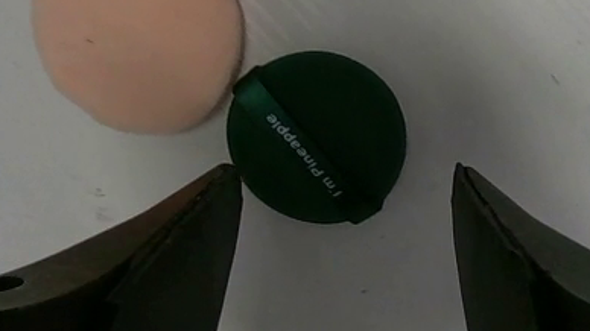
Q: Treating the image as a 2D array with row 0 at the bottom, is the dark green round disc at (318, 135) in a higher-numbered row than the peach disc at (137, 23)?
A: No.
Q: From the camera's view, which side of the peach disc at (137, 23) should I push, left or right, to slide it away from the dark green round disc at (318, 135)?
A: Right.
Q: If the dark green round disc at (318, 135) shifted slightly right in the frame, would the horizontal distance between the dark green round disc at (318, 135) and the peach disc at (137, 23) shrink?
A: No.
